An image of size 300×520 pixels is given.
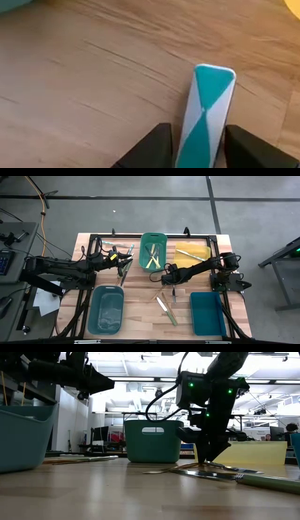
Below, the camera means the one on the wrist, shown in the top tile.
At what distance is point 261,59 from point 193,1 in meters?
0.034

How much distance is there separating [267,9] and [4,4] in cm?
9.5

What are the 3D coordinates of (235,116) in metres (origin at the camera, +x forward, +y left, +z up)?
(0.109, -0.031, -0.012)

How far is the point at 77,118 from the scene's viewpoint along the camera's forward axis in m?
0.110

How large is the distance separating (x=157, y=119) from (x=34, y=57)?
0.050 m

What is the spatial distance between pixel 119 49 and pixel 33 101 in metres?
0.035

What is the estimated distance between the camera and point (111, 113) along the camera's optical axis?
0.110m

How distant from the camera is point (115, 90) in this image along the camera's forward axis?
0.111 metres

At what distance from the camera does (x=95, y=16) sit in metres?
0.114

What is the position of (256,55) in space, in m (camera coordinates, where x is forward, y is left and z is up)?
(0.112, -0.040, 0.011)

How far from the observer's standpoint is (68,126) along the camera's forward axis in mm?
109

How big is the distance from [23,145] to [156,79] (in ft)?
0.168

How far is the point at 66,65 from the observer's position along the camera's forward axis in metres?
0.112

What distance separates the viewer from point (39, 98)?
111mm

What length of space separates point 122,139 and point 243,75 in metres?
0.050

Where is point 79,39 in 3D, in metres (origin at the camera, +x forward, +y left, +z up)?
(0.113, 0.025, 0.016)

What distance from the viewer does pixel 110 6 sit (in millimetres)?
115

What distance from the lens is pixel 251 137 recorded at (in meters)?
0.090
